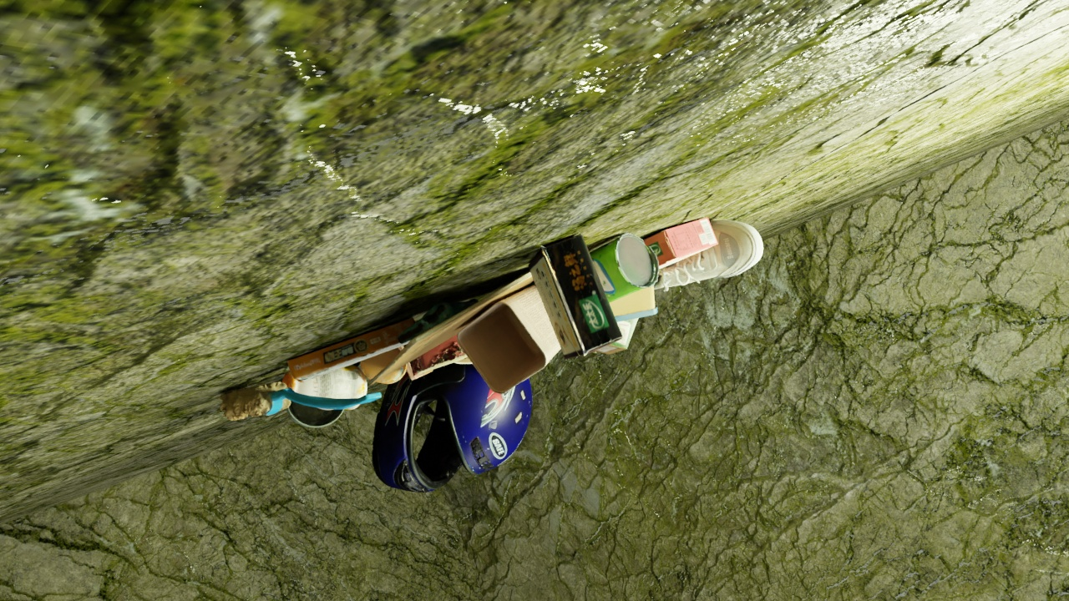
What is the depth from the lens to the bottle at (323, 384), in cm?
104.0
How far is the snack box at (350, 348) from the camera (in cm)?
92.8
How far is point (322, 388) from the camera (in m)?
1.090
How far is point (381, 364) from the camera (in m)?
1.088
